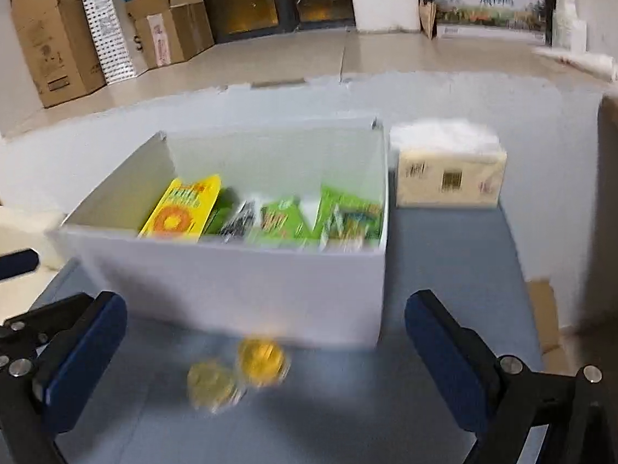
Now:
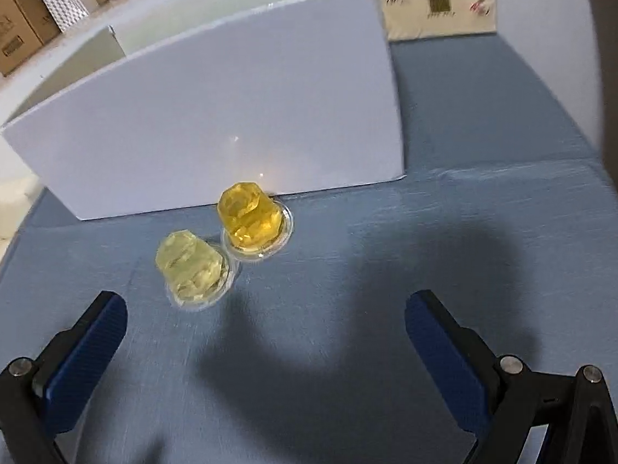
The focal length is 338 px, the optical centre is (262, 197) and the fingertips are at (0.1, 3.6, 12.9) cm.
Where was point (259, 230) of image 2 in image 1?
[265, 368]
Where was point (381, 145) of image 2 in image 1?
[364, 326]
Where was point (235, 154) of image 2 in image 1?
[252, 304]
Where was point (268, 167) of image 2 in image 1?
[277, 318]
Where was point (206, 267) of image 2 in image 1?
[220, 387]
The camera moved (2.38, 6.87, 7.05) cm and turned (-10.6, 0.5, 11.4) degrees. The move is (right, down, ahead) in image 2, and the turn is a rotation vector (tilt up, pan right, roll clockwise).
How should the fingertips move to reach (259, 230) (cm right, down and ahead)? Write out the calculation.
Match in image 1: (265, 368)
Lens distortion: too large to triangulate
Depth ≈ 18.9 cm
Right of the camera = (x - centre x) * depth / focal length = (259 - 262) * 18.9 / 338 = -0.2 cm
Down from the camera = (y - centre y) * depth / focal length = (230 - 197) * 18.9 / 338 = 1.8 cm
Offset = (right, down, depth) - fingertips = (-0.2, 1.8, 18.9) - (0.1, 3.6, 12.9) = (-0.3, -1.8, 6.0) cm
Would closing now pinch that exact spot? no
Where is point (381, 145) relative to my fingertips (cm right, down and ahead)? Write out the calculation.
Match in image 1: (364, 326)
Lens distortion: too large to triangulate
Depth ≈ 17.3 cm
Right of the camera ≈ 6.4 cm
Down from the camera ≈ -2.8 cm
Offset = (right, down, depth) - fingertips = (6.4, -2.8, 17.3) - (0.1, 3.6, 12.9) = (6.3, -6.4, 4.4) cm
Would closing now pinch that exact spot? no
